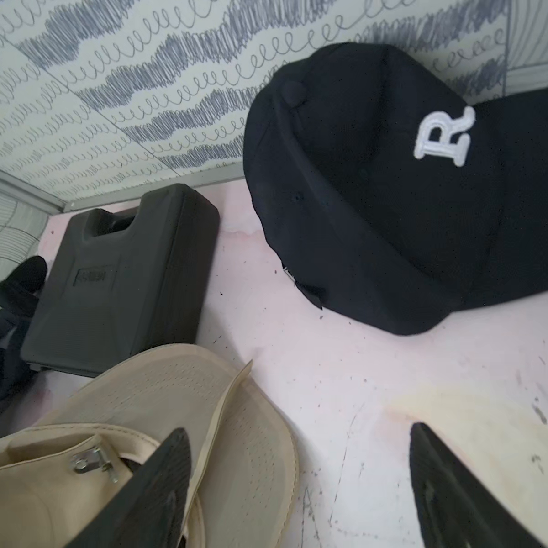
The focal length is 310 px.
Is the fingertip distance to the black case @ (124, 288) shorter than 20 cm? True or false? False
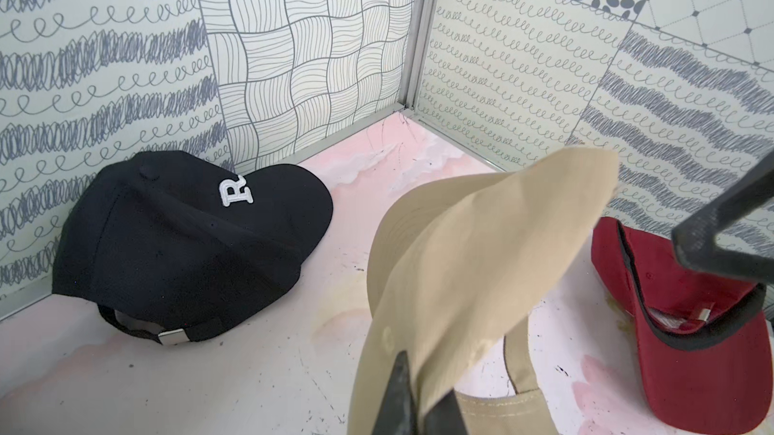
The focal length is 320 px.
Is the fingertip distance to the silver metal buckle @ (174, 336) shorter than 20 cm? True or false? False
